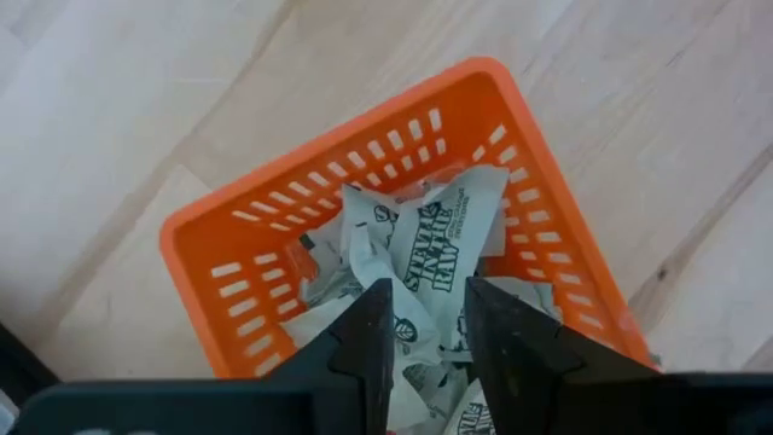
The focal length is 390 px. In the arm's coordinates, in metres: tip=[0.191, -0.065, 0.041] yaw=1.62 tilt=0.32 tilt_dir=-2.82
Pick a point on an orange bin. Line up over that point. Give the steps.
Orange bin: pixel (399, 133)
Where the gripper would land: (425, 275)
Gap right in the image ≈ -0.009 m
Gap up in the image ≈ 0.046 m
Image right, in the arm's axes = (cos(yaw), sin(yaw)) = (cos(1.62), sin(1.62)) = (-0.049, 0.999)
Image up, in the arm's axes = (-sin(yaw), cos(yaw)) = (-0.999, -0.049)
Move = gap right * image right + gap up * image up = -0.009 * (-0.049, 0.999) + 0.046 * (-0.999, -0.049) = (-0.046, -0.011) m
Goal = tip + move = (0.191, -0.065) + (-0.046, -0.011) = (0.145, -0.076) m
Distance to move = sqrt((-0.046)^2 + (-0.011)^2) = 0.047 m
Lined up before the move (within 0.02 m)? 0.047 >= 0.02, so no
